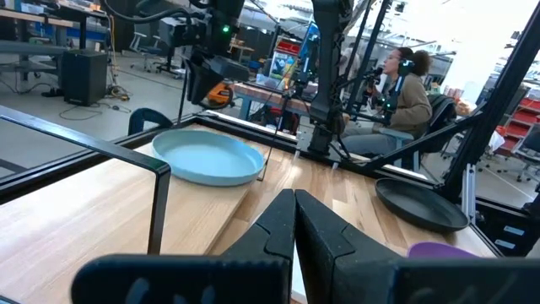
Q: Please tell me the depth of pixel (273, 209) as seen from the camera. I need it in mm.
A: Roughly 84 mm from the viewpoint.
Q: Pixel (233, 221): less than 600 mm from camera?
A: Yes.
Q: Of the two, pixel (321, 225) and pixel (171, 34), which is closest to the camera?
A: Closer: pixel (321, 225)
Q: From where this photo was taken, how far away is pixel (481, 14)? I need it in mm.
A: About 4190 mm.
